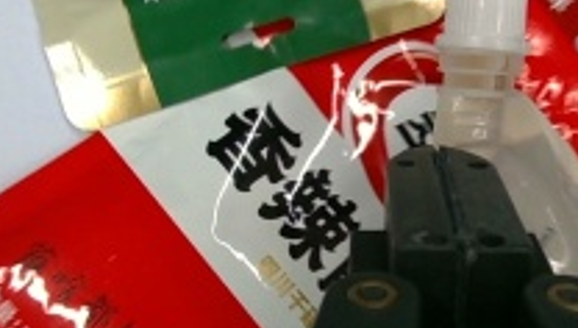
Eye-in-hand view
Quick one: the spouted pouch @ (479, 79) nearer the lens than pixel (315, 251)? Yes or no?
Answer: Yes
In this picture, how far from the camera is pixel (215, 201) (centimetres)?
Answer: I'd estimate 18.5 centimetres.
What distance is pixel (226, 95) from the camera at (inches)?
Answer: Around 7.8 inches.
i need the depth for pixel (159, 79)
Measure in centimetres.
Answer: It's about 19.7 centimetres away.
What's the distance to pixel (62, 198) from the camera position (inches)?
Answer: Somewhere near 7.2 inches.
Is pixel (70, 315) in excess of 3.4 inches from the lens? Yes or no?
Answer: Yes
